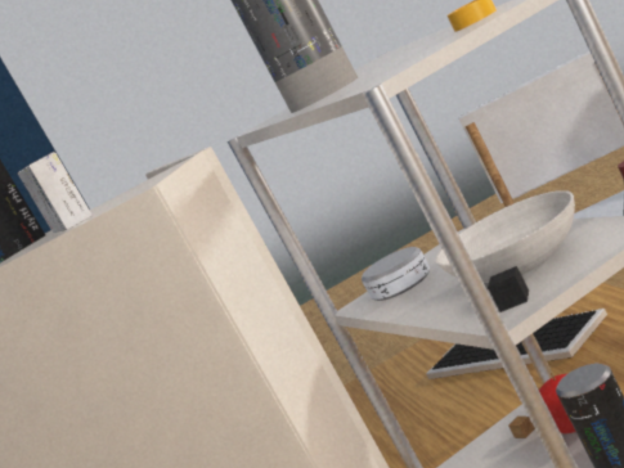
viewer distance to the box at (54, 193)	40 inches
the keyboard at (550, 338) depth from viewpoint	65 inches
spatial distance the box at (54, 193) to point (77, 266)	3 inches
closer to camera (the can at (604, 422) vs point (301, 271))	The can at (604, 422)
